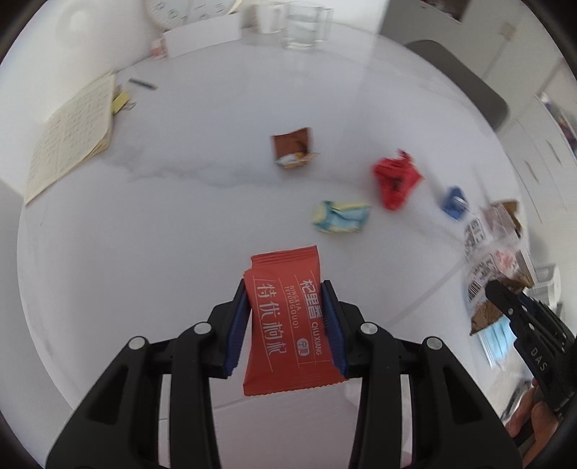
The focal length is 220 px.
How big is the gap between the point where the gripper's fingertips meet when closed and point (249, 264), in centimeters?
9.8

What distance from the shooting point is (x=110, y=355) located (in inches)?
6.83

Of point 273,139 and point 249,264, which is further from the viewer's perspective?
point 273,139

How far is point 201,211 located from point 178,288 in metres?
0.09

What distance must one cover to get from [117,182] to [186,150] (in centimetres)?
11.6

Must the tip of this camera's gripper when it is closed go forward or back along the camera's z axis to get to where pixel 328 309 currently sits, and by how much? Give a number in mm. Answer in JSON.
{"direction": "back", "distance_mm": 37}

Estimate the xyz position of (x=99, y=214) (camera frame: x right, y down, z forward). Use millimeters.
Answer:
(-255, -29, 229)

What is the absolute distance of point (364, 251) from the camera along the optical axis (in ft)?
0.76

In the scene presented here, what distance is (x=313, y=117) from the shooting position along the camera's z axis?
0.970 ft

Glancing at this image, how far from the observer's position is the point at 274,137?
0.28 m

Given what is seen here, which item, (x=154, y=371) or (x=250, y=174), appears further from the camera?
(x=250, y=174)

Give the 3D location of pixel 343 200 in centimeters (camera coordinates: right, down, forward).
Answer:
(6.9, -4.1, 25.2)

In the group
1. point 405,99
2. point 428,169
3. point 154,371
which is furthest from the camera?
point 405,99

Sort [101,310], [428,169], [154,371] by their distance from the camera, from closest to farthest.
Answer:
1. [154,371]
2. [101,310]
3. [428,169]

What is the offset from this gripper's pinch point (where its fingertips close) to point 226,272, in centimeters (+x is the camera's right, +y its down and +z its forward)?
(-5.8, 0.3, 8.7)

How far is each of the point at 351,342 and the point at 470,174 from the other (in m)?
0.42

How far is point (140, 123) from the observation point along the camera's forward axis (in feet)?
0.93

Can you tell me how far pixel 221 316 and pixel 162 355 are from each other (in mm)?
30

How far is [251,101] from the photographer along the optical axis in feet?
0.99

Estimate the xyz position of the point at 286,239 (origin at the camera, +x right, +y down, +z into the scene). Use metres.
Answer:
(0.003, 0.004, 0.233)

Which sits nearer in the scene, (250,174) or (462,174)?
(250,174)

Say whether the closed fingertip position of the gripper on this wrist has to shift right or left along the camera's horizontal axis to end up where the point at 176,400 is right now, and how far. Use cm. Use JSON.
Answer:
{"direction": "left", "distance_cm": 2.9}

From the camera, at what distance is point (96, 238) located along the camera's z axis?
0.22 meters

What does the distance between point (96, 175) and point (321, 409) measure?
0.44 meters

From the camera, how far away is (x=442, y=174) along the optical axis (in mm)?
281

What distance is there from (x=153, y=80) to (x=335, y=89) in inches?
14.86

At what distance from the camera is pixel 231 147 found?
0.27 meters
